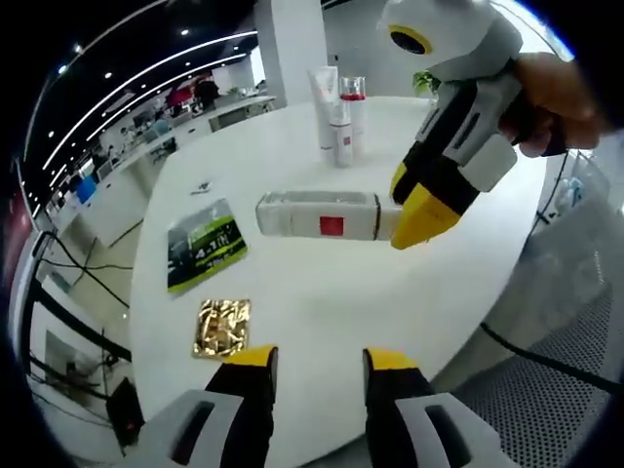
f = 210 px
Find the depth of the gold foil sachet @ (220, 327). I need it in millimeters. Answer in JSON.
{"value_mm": 173}
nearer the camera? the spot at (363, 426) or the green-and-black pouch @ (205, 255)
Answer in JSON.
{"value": "spot at (363, 426)"}
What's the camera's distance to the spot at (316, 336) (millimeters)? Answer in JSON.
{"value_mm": 164}
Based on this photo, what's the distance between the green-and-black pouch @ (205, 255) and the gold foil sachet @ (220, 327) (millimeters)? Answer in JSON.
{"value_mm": 105}
